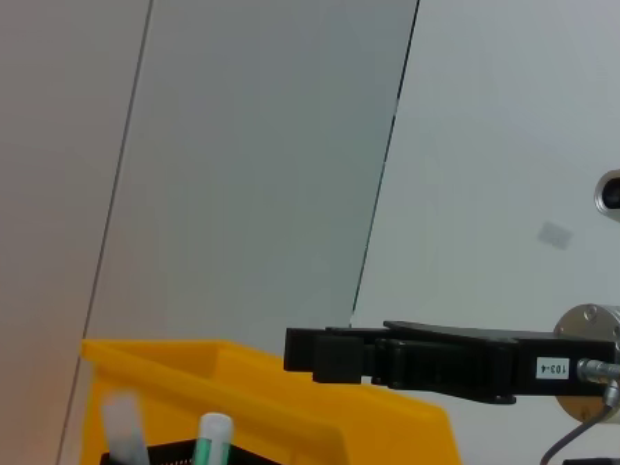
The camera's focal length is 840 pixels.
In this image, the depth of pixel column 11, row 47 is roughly 50 centimetres.
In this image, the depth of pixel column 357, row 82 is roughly 87 centimetres.
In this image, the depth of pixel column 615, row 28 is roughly 87 centimetres.
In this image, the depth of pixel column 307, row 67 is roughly 78 centimetres.
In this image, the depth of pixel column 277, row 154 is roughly 76 centimetres.
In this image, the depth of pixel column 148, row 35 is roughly 60 centimetres.
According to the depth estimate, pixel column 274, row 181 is 76 centimetres from the camera.
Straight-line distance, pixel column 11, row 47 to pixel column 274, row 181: 31 centimetres.
